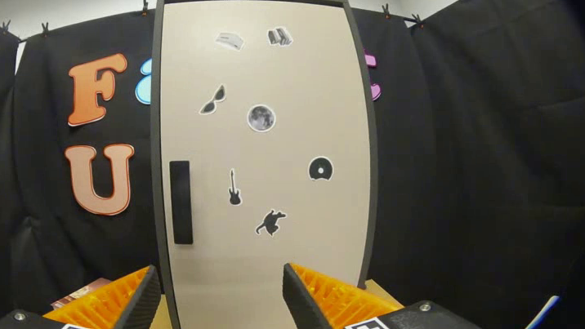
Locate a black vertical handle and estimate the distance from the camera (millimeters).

<180, 202>, 370 mm

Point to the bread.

Bread not found.

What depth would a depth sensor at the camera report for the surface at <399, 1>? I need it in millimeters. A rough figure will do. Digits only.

1542

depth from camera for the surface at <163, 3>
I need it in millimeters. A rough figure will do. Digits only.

363

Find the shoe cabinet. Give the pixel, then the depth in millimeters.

<263, 180>, 413 mm

